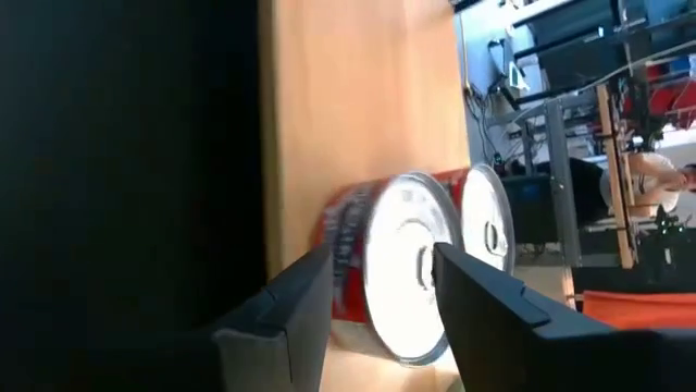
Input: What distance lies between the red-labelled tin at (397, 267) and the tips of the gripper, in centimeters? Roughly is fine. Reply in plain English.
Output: Distance from the fingertips to the red-labelled tin at (397, 267): 4 cm.
